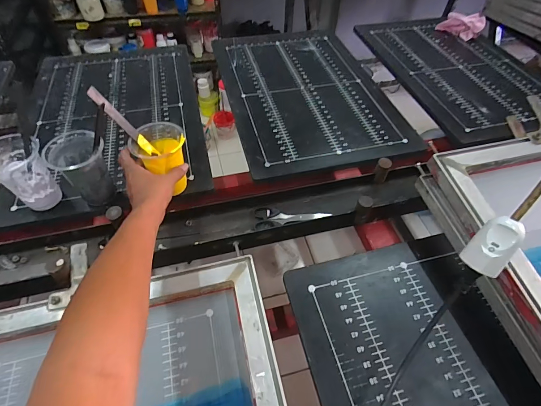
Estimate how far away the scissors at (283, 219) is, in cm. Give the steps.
Edge pixels: (254, 227), (331, 214)
Real size parallel to the image plane ≈ 14.0 cm
Size in the image = √((331 − 254)² + (227 − 214)²) = 78 px
Focal length ≈ 310 px
Distance from the camera = focal length × real size ÷ size in the image = 310 × 14.0 ÷ 78 = 55.6 cm
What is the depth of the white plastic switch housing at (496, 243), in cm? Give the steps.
Edge pixels: (514, 220), (474, 270)
Real size parallel to the image plane ≈ 7.1 cm
Size in the image = √((514 − 474)² + (270 − 220)²) = 64 px
Distance from the camera = focal length × real size ÷ size in the image = 310 × 7.1 ÷ 64 = 34.4 cm
